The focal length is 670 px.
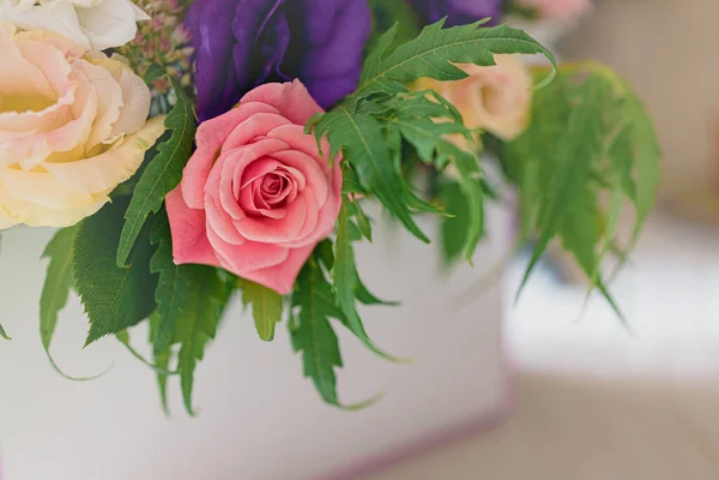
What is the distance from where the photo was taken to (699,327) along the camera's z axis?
63 cm

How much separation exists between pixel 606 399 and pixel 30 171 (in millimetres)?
424

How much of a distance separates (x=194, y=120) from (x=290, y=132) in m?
0.04

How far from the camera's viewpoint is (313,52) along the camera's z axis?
254 millimetres

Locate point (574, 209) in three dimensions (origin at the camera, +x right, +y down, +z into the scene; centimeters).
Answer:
(11, -2, 35)

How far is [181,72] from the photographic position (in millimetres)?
246

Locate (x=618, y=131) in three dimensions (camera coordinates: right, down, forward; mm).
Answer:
(128, -53, 330)

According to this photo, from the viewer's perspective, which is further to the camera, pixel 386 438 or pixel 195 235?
pixel 386 438

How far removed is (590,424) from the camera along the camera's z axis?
18.0 inches

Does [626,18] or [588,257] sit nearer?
[588,257]

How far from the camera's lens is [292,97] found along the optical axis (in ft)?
0.77

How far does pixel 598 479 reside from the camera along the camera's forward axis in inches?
15.8

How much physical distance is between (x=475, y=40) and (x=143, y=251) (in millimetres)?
137

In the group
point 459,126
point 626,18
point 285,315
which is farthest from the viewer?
point 626,18

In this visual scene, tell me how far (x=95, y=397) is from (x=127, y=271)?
84 mm

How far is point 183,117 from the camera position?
221 millimetres

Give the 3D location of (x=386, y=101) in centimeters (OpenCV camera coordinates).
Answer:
(1, -5, 23)

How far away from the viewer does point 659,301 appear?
2.30ft

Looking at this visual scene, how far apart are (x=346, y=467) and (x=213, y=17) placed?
0.26 metres

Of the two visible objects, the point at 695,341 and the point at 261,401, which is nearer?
the point at 261,401

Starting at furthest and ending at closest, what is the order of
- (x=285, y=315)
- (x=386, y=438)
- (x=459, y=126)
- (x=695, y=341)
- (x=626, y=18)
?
(x=626, y=18) > (x=695, y=341) > (x=386, y=438) > (x=285, y=315) > (x=459, y=126)

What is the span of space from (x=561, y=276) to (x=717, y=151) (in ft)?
1.62

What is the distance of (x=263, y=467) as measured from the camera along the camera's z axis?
345 mm
